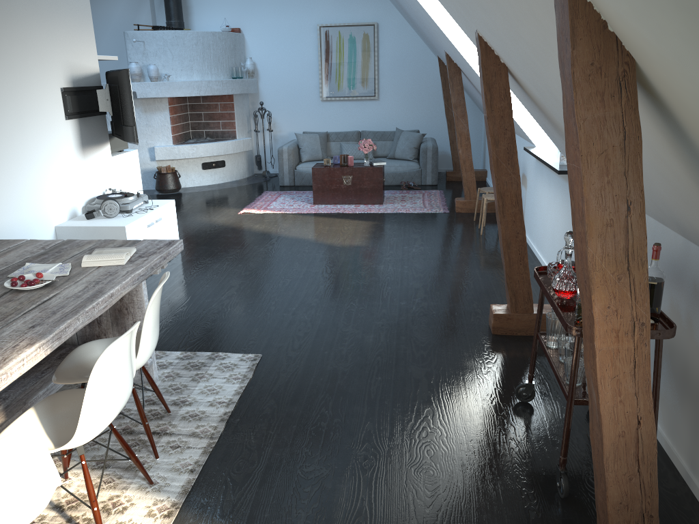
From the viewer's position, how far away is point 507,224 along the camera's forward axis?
12.2ft

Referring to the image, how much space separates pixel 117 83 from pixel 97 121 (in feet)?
1.79

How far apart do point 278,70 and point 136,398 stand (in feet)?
27.2

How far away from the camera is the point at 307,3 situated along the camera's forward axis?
383 inches

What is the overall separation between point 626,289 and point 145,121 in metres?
8.72

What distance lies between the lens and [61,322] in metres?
2.26

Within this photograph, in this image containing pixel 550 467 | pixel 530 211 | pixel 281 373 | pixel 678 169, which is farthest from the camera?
pixel 530 211

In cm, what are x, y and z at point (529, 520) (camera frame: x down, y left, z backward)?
(99, -69, -231)

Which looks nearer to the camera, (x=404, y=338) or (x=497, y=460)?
(x=497, y=460)

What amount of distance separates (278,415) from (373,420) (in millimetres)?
478

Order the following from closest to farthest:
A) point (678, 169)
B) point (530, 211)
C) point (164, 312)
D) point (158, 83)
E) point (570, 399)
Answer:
point (678, 169) < point (570, 399) < point (164, 312) < point (530, 211) < point (158, 83)

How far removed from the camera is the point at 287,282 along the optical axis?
503cm

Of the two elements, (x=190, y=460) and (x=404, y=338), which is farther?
(x=404, y=338)

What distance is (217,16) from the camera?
32.5ft

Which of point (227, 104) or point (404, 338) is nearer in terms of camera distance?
point (404, 338)

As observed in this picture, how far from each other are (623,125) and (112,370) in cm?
178

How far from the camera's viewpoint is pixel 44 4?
4.80 metres

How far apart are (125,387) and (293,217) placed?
5.12 m

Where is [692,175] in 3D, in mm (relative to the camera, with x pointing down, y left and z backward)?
(-251, -991, -1748)

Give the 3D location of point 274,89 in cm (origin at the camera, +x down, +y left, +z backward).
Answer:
(-291, 126, -1017)

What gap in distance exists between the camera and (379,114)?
10.1m

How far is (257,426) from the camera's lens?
9.75 ft

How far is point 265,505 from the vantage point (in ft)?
7.95
